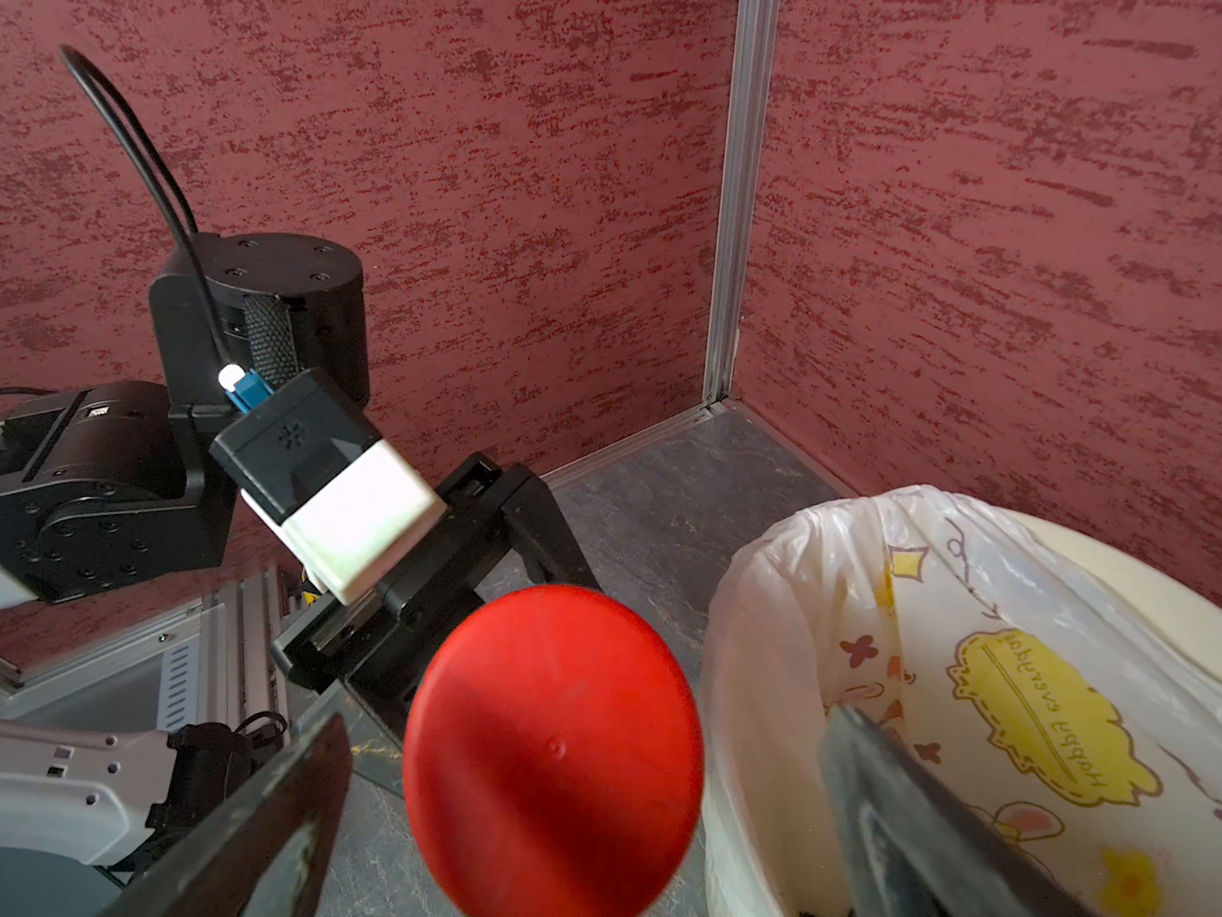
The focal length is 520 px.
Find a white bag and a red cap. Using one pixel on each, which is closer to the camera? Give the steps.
White bag: at (900, 606), depth ≈ 30.3 cm
Red cap: at (552, 728), depth ≈ 10.6 cm
Compare the depths: 10.6 < 30.3
Answer: red cap
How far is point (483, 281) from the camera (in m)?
0.613
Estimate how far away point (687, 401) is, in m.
0.908
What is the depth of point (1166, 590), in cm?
25.5
